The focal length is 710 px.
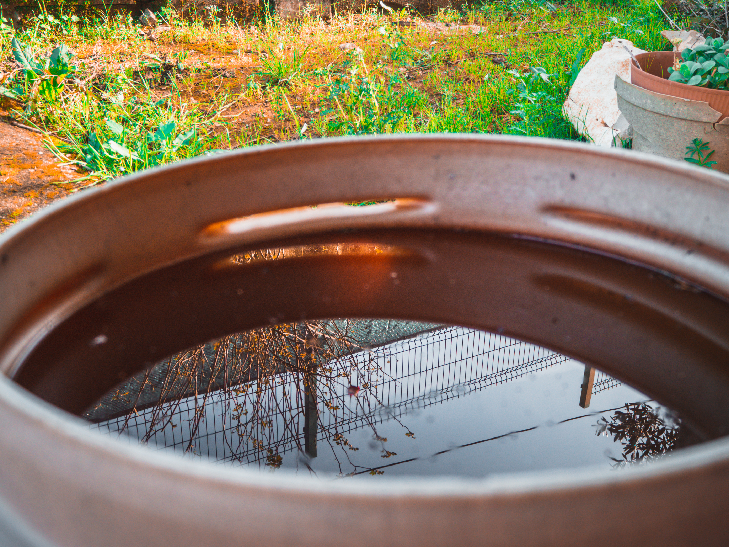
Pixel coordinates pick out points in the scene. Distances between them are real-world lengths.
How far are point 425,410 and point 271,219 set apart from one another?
363mm

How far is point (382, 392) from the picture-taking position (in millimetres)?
850

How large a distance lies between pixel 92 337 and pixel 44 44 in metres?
3.38

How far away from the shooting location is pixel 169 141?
2.47 m

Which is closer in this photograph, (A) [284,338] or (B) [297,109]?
(A) [284,338]

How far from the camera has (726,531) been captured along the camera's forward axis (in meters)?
0.43

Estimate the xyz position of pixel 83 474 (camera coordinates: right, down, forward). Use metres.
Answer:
(-0.17, 0.12, 0.44)

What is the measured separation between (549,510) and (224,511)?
182 mm

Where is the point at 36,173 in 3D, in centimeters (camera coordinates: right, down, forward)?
(-97, -30, 212)

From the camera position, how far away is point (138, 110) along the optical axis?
9.53 feet

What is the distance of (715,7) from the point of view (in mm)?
2605

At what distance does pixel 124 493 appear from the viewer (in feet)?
1.40

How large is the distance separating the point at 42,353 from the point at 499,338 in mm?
546

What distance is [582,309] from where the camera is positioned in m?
0.92

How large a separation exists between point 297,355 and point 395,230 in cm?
27

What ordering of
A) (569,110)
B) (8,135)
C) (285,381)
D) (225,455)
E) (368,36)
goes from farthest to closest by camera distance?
1. (368,36)
2. (569,110)
3. (8,135)
4. (285,381)
5. (225,455)

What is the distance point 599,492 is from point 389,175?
0.67 metres

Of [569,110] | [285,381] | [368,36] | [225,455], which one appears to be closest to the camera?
[225,455]

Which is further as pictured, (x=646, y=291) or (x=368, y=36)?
(x=368, y=36)

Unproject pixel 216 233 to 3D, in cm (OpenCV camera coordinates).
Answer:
(-20, -6, 97)

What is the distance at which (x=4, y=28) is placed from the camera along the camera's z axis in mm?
3607

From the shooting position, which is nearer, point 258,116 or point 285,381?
point 285,381

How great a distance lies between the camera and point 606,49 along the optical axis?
9.51ft
